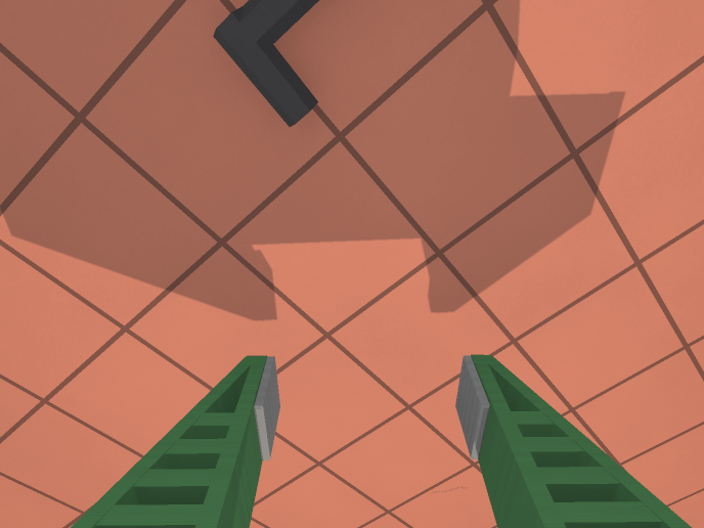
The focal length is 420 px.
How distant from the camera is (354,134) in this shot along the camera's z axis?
90 mm

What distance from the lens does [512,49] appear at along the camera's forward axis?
0.275 ft

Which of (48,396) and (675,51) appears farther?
(48,396)

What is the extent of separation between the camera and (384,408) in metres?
0.129

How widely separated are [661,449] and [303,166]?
0.515ft

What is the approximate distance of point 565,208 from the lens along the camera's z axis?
101 millimetres

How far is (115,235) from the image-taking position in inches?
3.87

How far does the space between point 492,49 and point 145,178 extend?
0.078 meters

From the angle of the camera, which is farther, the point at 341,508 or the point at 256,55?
the point at 341,508

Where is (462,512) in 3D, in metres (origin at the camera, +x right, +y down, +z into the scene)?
(0.042, 0.094, 0.157)

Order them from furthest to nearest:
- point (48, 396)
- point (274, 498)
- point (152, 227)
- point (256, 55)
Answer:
point (274, 498), point (48, 396), point (152, 227), point (256, 55)

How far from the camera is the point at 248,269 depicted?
10.4 centimetres

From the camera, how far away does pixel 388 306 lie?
11.1 centimetres

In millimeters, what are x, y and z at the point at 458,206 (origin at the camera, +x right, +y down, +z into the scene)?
(26, -14, 99)

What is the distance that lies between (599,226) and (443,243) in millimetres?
39

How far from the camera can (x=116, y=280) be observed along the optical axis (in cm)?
10.4
